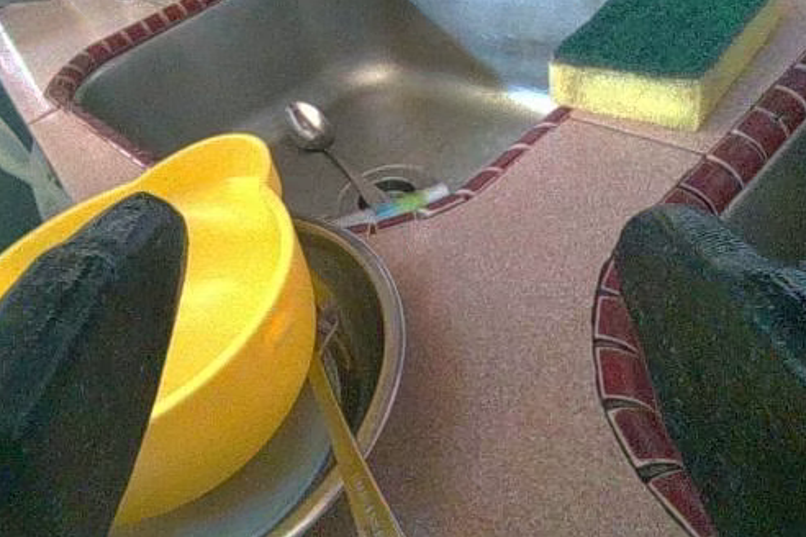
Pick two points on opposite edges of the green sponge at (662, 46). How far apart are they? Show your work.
True size ≈ 7.7 cm
Opposite edges: (566, 39), (752, 54)
Size in pixels = √((752 − 566)² + (54 − 39)²) = 187 px
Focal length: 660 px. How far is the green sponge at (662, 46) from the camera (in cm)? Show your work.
Depth = focal length × true size ÷ size in pixels = 660 × 7.7 ÷ 187 = 27.2 cm
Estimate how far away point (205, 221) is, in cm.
22.0
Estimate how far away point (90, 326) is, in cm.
6.6
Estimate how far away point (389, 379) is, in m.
0.17
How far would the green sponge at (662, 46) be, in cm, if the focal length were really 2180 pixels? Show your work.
Depth = focal length × true size ÷ size in pixels = 2180 × 7.7 ÷ 187 = 89.8 cm
